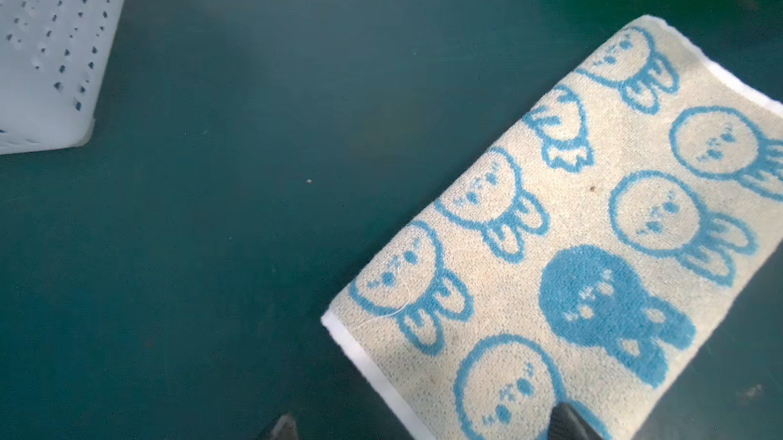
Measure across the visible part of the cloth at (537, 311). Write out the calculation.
True span ≈ 27.2 cm
Opposite edges: (415, 438), (751, 89)
Span in the image = sqrt((751 - 415)^2 + (438 - 89)^2) = 484 px
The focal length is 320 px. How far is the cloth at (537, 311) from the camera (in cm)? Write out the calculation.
Distance = focal length * true span / span in the image = 320 * 27.2 / 484 = 18.0 cm
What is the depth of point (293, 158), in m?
0.202
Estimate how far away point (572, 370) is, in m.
0.152
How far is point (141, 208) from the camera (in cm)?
19.4
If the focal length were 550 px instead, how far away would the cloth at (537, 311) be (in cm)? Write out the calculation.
Distance = focal length * true span / span in the image = 550 * 27.2 / 484 = 30.9 cm
